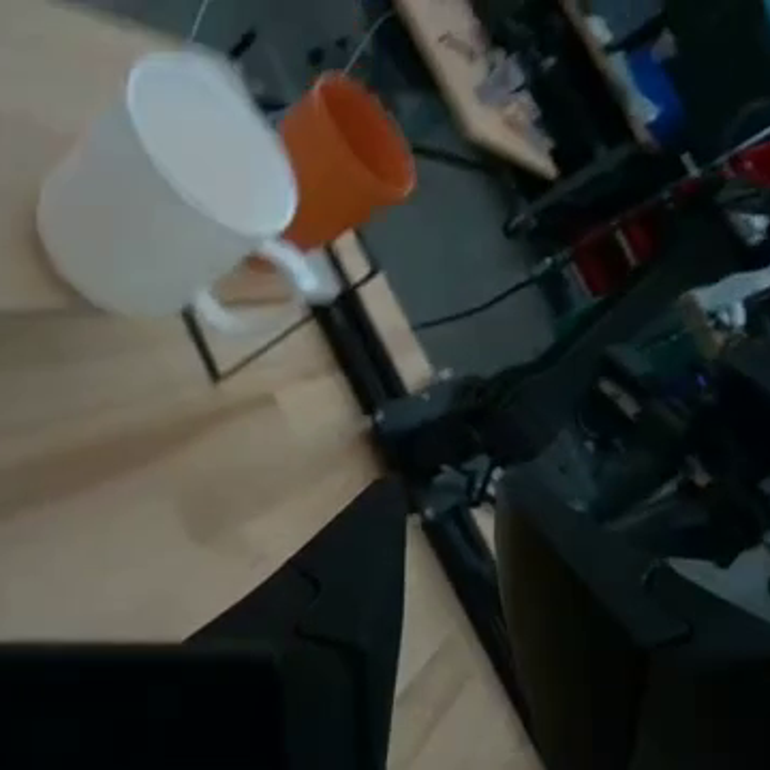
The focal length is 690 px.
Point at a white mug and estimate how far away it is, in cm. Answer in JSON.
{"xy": [170, 189], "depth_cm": 26.0}
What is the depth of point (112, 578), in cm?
42.3
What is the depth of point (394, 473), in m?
0.712
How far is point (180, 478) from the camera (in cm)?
49.8
